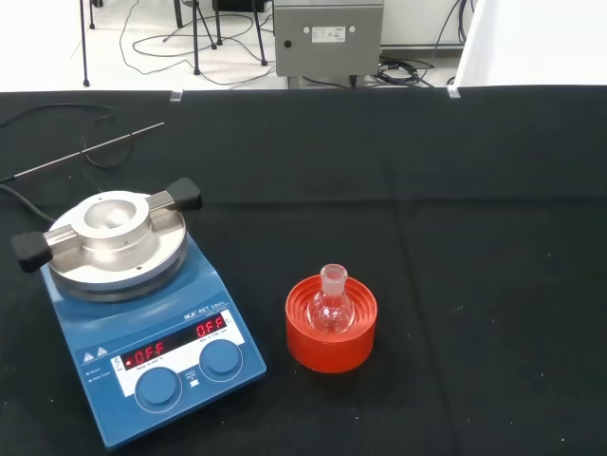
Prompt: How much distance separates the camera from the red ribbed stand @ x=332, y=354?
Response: ~57 centimeters.

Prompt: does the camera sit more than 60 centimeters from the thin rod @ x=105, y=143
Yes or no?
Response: Yes.

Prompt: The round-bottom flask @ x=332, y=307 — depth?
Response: ~58 centimeters.

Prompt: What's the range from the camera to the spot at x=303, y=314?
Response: ~60 centimeters.

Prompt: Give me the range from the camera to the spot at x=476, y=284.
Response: ~69 centimeters.

